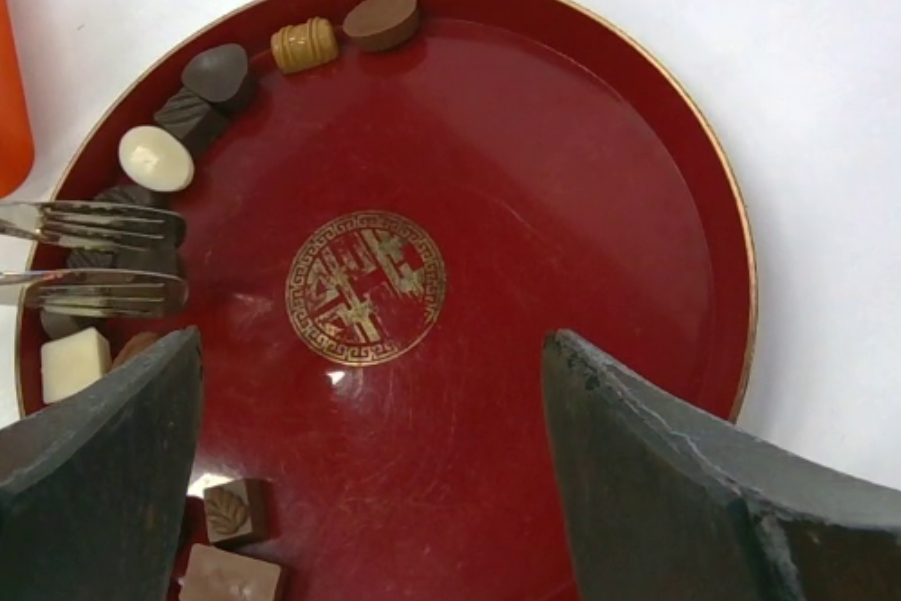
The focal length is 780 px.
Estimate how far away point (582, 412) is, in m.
0.118
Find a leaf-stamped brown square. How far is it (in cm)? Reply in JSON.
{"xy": [235, 509], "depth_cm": 29.5}
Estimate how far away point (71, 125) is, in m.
0.409
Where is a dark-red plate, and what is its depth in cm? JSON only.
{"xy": [519, 181], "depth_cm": 33.5}
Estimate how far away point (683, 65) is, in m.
0.345
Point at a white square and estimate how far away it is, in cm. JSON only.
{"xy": [74, 361], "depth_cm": 33.2}
